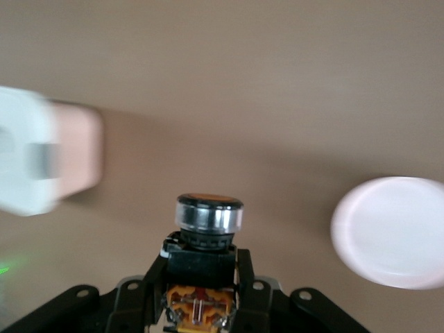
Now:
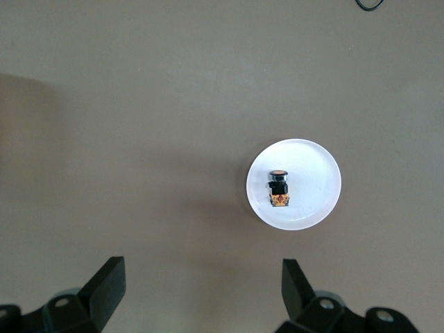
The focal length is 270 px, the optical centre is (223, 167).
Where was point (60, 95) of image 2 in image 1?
[144, 125]
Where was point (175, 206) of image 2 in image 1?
[248, 240]
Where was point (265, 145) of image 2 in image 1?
[355, 180]
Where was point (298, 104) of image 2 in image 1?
[401, 131]
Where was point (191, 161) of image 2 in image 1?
[267, 194]
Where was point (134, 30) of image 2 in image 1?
[211, 58]
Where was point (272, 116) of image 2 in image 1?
[366, 147]
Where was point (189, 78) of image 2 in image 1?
[267, 104]
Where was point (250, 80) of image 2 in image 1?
[338, 104]
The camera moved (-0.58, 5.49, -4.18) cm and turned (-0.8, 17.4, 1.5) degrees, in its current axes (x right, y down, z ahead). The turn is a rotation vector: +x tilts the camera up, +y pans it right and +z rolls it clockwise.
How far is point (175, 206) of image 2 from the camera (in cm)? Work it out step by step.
Match in image 1: (248, 240)
Lens distortion: small
Without the rotation = (248, 240) rotated by (0.8, -17.4, -1.5) degrees = (167, 238)
Parallax in y = 238 - 206 = 32 px
Pixels from centre = 238 - 167 = 71 px
Depth = (focal length * move down - pixels from centre * move ahead) / parallax = (270 * 5.49 - 71 * (-4.18)) / 32 = (1482.3 - (-296.78)) / 32 = 1779.08 / 32 = 55.6 cm
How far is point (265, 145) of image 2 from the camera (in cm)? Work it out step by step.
Match in image 1: (355, 180)
Lens distortion: small
Without the rotation = (355, 180) rotated by (0.8, -17.4, -1.5) degrees = (264, 173)
Parallax in y = 173 - 145 = 28 px
Pixels from centre = 173 - 167 = 6 px
Depth = (focal length * move down - pixels from centre * move ahead) / parallax = (270 * 5.49 - 6 * (-4.18)) / 28 = (1482.3 - (-25.08)) / 28 = 1507.38 / 28 = 53.8 cm
